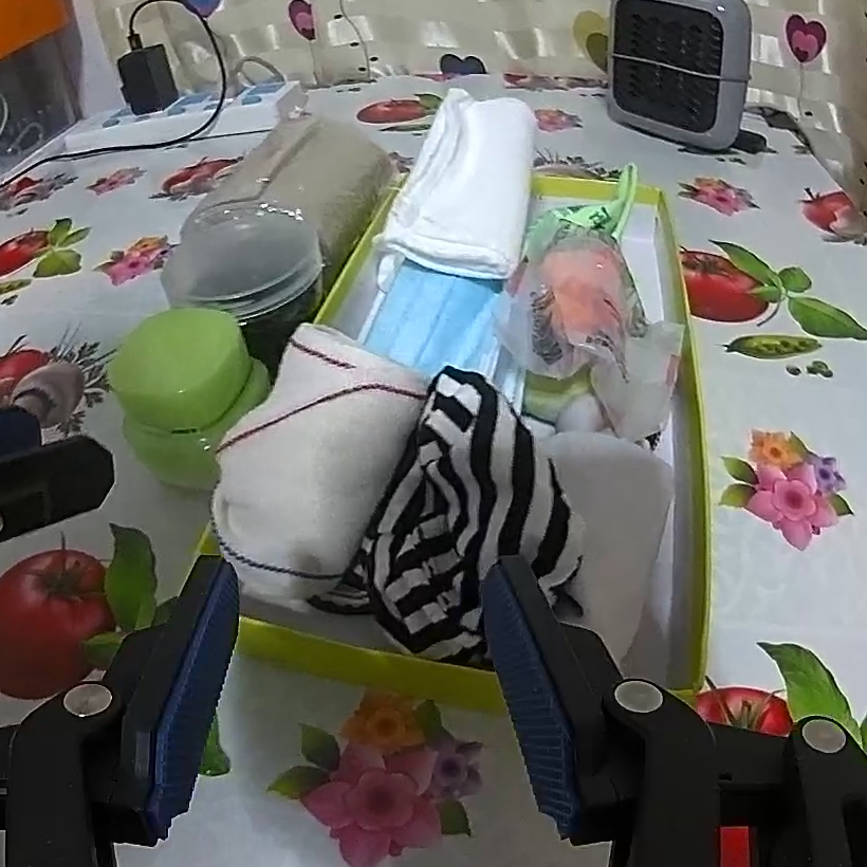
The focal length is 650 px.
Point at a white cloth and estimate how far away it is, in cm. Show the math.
Pixel: (309, 460)
Endpoints: (229, 431), (377, 501)
Size in pixels = sqrt((377 - 229)^2 + (501 - 431)^2) = 164 px
True size ≈ 4.7 cm
Distance from the camera = focal length * true size / size in pixels = 650 * 4.7 / 164 = 18.6 cm
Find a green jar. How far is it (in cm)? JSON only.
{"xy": [180, 374], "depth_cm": 21.8}
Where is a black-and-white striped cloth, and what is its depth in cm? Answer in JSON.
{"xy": [474, 494], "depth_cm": 15.7}
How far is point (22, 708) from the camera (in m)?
0.20
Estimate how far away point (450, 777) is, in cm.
16.5
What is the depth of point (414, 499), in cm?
18.2
